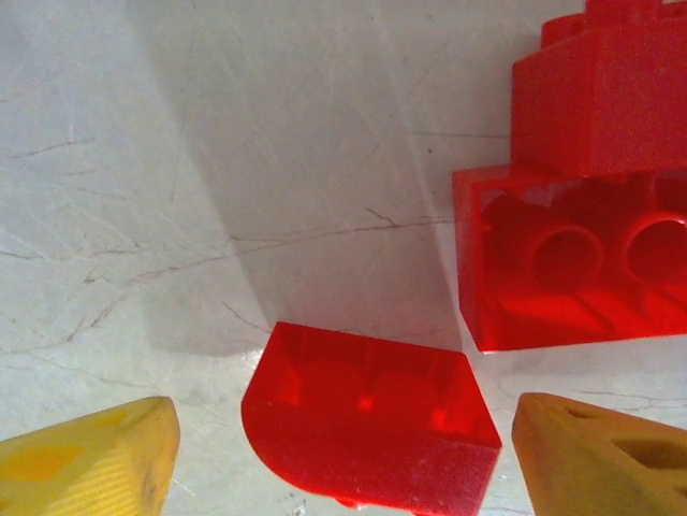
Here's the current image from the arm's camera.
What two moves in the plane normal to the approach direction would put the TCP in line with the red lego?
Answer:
0.5 cm to the right; 1.2 cm up
